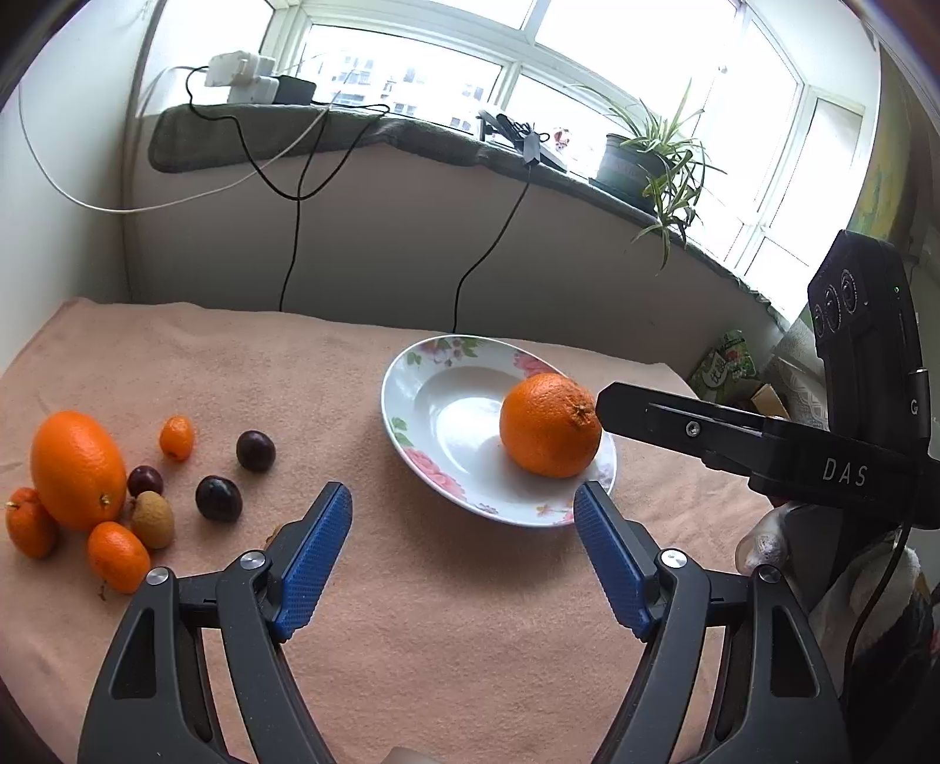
Query: How much jaw opening does the large orange @ (549, 425) require?
Result: Approximately 74 millimetres
Query: In terms of depth, which comes first from the camera: the potted plant @ (647, 159) or the large orange @ (549, 425)?
Result: The large orange
